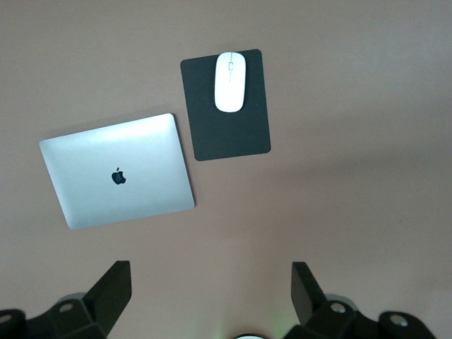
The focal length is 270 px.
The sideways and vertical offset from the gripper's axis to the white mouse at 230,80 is 0.014 m to the right and 0.207 m up.
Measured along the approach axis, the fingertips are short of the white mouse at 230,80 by 0.387 m.
